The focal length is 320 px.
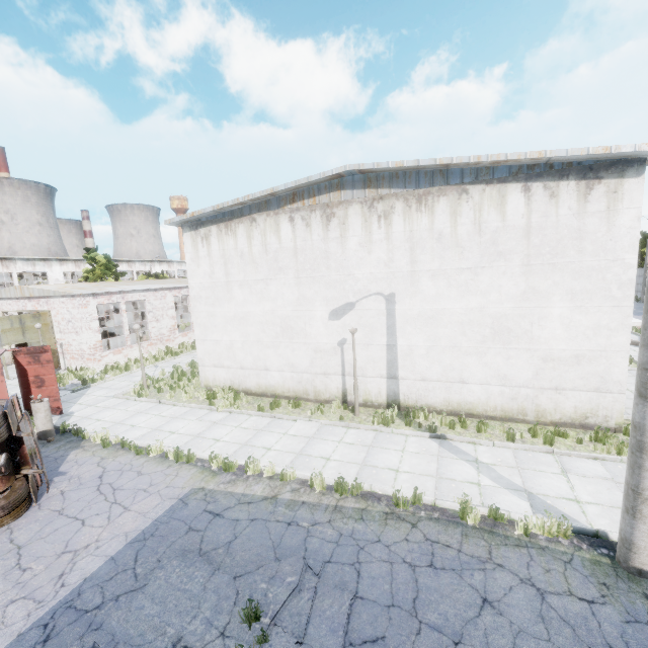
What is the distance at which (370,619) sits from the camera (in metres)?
5.08

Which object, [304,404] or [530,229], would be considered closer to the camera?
[530,229]

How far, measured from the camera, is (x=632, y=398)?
1238 centimetres

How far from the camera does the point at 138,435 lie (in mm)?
11586

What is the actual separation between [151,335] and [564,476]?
83.4 ft

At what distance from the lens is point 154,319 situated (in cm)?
2484

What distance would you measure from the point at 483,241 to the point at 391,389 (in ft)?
20.0

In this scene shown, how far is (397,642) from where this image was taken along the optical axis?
4.74 metres

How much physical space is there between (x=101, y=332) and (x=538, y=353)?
35963 mm

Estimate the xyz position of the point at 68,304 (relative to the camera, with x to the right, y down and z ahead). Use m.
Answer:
(-16.29, -1.26, 20.64)

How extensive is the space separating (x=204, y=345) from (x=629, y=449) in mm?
14861

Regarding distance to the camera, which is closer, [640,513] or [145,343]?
[640,513]

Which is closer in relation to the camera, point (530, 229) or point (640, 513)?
point (640, 513)

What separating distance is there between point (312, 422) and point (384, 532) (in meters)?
5.32

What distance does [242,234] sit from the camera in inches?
541

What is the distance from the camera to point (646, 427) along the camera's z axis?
515 centimetres

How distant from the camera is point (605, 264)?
9.44m

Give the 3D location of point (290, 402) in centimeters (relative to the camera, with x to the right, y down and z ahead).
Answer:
(-146, 338, 1395)

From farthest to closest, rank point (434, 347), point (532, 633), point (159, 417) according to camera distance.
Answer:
point (159, 417) > point (434, 347) > point (532, 633)

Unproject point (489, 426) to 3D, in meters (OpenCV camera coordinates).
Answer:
(5.55, 3.44, 10.86)

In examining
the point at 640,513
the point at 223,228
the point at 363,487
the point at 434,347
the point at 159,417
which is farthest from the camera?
the point at 223,228

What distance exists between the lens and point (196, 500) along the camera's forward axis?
26.4ft

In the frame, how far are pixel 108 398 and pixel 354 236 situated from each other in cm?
1401
